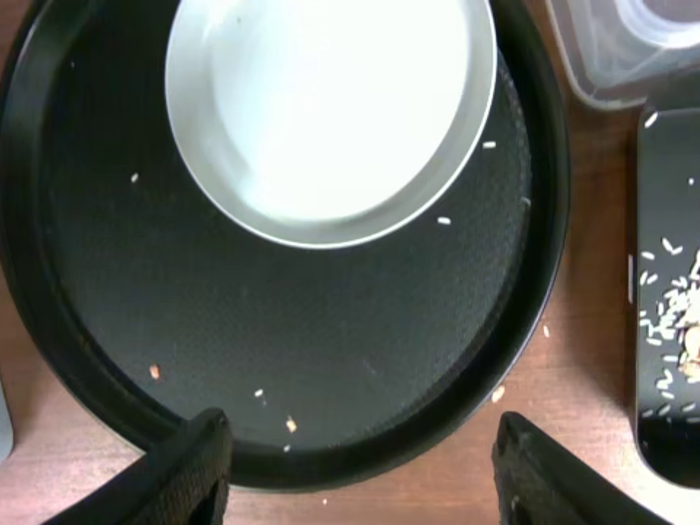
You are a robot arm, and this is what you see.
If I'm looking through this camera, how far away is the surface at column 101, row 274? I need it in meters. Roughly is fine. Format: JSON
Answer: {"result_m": 0.33}
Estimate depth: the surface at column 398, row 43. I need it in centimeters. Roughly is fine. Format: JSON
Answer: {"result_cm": 26}
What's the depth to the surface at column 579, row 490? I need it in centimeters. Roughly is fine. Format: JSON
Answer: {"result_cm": 6}
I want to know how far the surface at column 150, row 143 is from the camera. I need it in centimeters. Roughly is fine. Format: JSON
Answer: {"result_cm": 31}
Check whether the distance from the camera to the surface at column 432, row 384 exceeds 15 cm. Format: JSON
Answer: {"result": true}
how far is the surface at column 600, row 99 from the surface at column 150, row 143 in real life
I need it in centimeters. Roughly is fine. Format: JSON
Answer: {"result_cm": 27}
